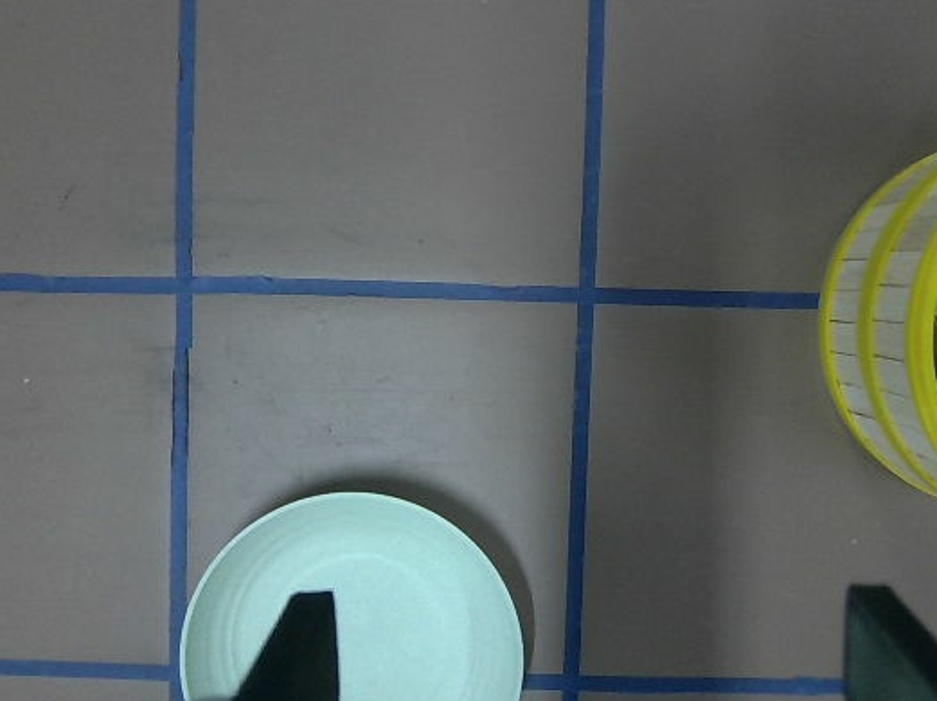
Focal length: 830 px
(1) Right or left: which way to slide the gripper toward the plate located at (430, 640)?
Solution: It's left for the plate located at (430, 640).
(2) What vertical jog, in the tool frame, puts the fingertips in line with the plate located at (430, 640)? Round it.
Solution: Jog 18 centimeters down.
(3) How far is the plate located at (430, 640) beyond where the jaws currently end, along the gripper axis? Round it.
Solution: Around 33 centimeters forward.
